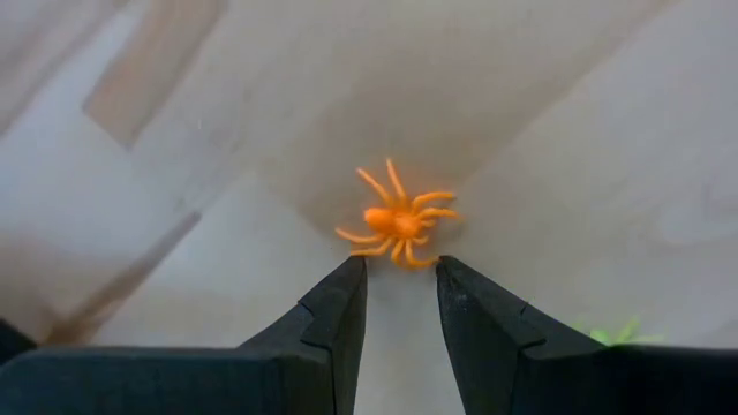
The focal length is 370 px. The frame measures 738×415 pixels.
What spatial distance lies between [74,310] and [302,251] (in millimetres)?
84

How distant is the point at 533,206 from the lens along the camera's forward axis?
0.104 meters

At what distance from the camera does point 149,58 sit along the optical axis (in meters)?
0.096

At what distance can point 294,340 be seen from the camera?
6.0cm

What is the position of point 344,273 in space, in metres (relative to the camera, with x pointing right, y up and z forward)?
(-0.007, -0.015, 0.090)

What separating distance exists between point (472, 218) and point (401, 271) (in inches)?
1.03

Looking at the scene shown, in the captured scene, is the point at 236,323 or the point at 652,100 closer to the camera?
the point at 652,100

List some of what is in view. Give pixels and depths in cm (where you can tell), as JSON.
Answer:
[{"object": "light green trinket", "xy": [605, 338]}, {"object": "orange spider trinket", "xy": [397, 219], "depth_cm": 10.4}]

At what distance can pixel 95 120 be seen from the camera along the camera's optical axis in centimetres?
10.2

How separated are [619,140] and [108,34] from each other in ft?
0.441

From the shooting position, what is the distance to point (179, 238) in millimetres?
113

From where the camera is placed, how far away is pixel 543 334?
63 mm

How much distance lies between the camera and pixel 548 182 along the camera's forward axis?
0.101m

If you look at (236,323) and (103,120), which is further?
(236,323)

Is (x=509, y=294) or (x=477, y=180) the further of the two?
(x=477, y=180)

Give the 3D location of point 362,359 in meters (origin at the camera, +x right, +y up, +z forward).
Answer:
(-0.003, -0.050, 0.125)

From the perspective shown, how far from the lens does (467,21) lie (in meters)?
0.089

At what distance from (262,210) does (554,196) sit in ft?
0.270
